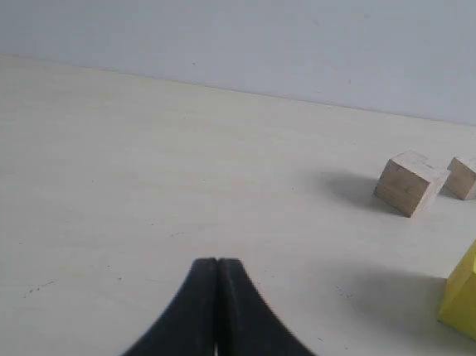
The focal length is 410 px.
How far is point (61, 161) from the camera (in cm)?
44.6
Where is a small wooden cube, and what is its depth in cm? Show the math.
Pixel: (410, 182)
Endpoints: (385, 167), (435, 197)
Apparent span = √((435 − 385)² + (197 − 167)²) = 58 px
Physical span ≈ 6.5 cm
Depth = focal length × physical span / apparent span = 410 × 6.5 / 58 = 45.9 cm
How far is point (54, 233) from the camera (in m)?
0.36
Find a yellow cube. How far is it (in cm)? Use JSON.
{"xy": [462, 305], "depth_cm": 32.6}
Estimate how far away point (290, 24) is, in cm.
60.9
